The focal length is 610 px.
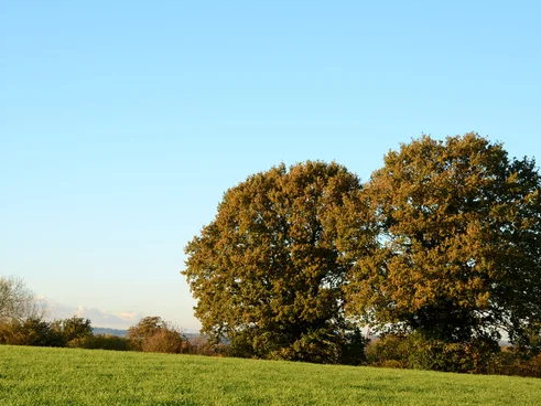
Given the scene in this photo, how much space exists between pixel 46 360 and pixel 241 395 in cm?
948

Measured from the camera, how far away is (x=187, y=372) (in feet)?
62.6

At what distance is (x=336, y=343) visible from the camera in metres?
40.3

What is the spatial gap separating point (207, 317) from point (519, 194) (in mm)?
21553

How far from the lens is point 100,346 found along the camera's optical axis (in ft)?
140

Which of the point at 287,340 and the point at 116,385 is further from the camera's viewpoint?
the point at 287,340

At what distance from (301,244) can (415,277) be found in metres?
9.45

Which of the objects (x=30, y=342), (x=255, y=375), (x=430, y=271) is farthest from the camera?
(x=30, y=342)

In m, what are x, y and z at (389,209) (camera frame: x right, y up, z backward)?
(7.15, -0.37, -36.96)

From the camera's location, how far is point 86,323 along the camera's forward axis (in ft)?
143

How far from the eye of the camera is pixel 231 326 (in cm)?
4154

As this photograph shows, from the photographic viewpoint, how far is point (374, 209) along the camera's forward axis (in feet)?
124

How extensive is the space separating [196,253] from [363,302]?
14.3 m

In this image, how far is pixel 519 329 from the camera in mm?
35798

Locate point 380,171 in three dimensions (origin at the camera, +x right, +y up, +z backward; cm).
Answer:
(702, 200, -3921)

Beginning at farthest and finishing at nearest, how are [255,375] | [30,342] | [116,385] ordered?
[30,342] → [255,375] → [116,385]

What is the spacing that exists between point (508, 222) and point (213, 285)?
19.5 m

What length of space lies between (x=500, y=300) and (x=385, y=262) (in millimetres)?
6740

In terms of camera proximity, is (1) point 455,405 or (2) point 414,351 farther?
(2) point 414,351

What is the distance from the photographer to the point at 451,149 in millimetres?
36436

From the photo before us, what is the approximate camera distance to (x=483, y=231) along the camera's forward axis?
33.1m

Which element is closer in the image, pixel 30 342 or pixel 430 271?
pixel 430 271

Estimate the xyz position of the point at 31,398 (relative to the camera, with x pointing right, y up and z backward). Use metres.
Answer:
(-4.61, -3.78, -11.61)
